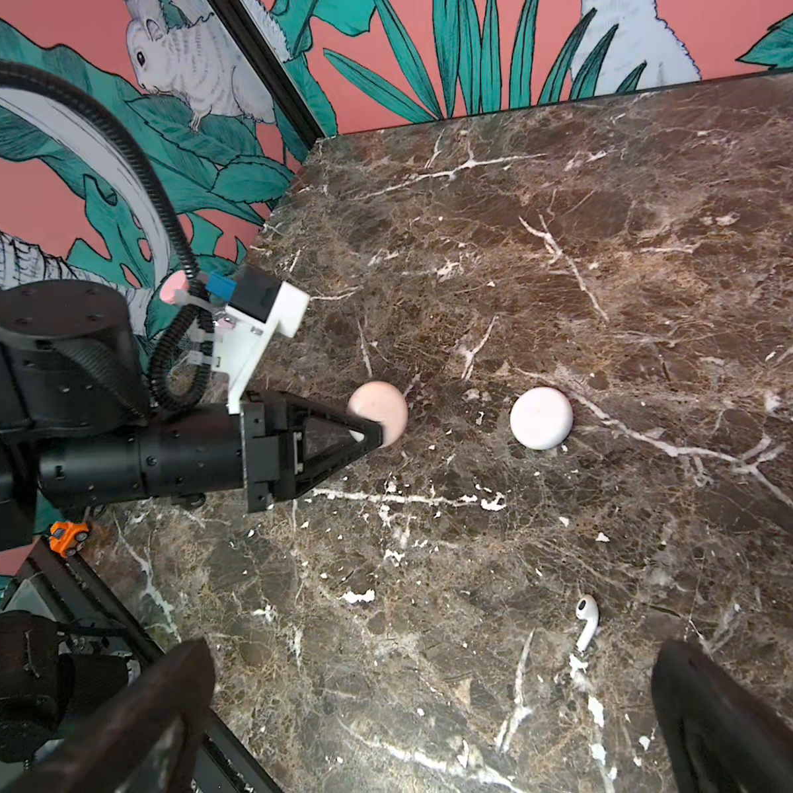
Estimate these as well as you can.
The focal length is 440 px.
<question>L/R offset to the earbud at (586, 609) from the tips?</question>
<answer>The left/right gap between the gripper fingers and the earbud at (586, 609) measures 4.1 inches to the right.</answer>
<question>Advance the TCP 3 inches along its approach direction: would it remain short of the earbud at (586, 609)?</question>
<answer>Yes.</answer>
